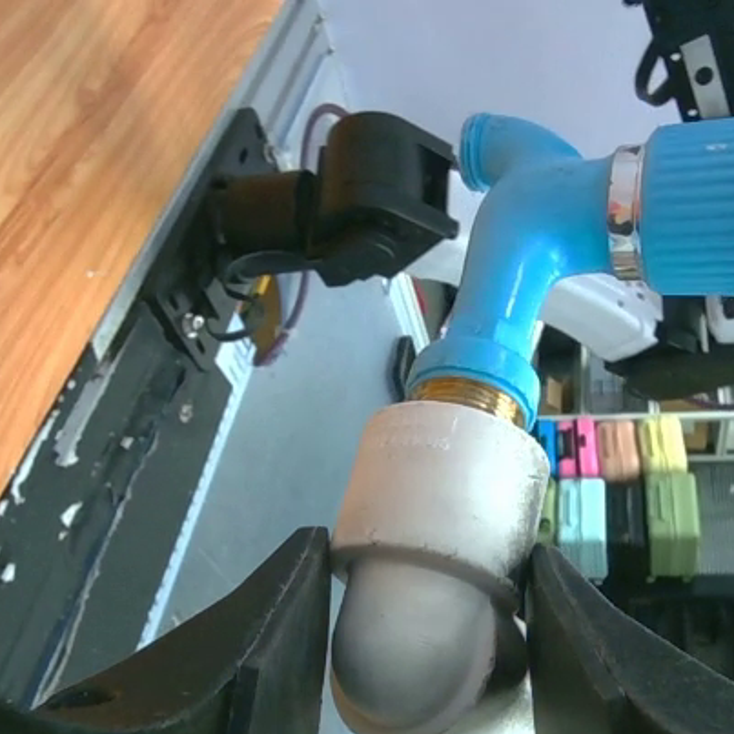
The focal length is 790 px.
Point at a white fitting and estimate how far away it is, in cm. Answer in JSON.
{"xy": [447, 490], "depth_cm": 14.1}
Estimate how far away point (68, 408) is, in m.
0.369
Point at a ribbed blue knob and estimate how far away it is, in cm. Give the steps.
Location: (720, 164)
Opposite edges: (720, 119), (720, 295)
Size in the image = 295 - 119 = 176 px
Real size ≈ 3.5 cm
Depth = focal length * real size / size in the image = 790 * 3.5 / 176 = 15.7 cm
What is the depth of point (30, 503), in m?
0.343
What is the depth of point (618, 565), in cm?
422.3
